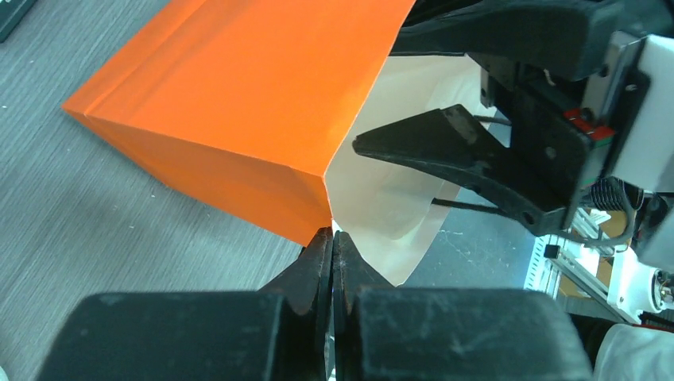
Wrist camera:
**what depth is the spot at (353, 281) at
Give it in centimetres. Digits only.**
8.5

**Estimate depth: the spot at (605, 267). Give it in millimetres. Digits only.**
834

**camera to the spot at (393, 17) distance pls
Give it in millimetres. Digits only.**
149

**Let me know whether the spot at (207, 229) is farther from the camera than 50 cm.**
no

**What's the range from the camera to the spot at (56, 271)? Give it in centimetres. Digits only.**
29.4

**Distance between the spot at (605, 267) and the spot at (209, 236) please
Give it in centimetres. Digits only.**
93.4

